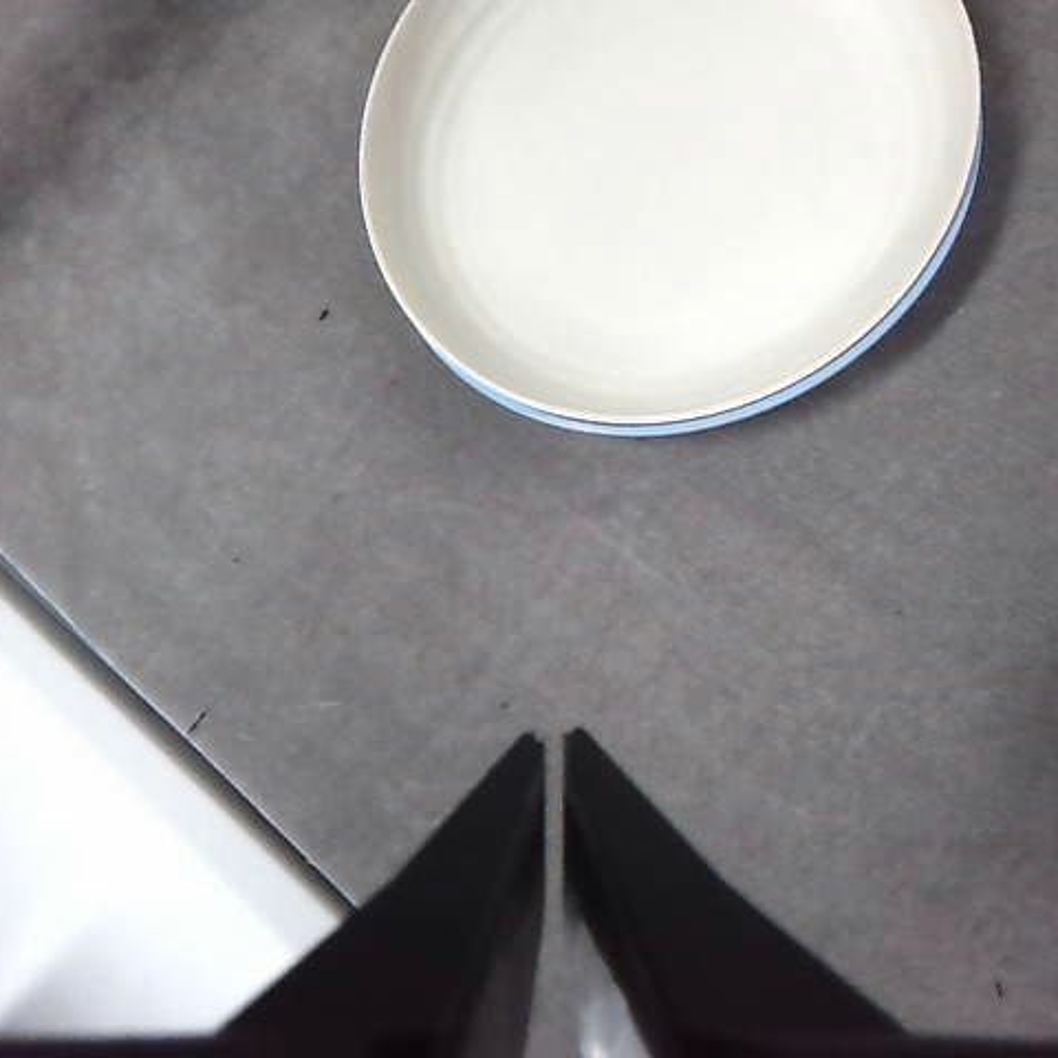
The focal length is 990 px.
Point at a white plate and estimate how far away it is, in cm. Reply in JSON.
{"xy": [675, 199], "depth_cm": 34.8}
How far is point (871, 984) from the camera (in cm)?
27.9
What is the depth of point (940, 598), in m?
0.298
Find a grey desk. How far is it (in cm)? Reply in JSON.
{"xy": [884, 664], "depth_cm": 29.8}
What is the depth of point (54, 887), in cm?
35.5
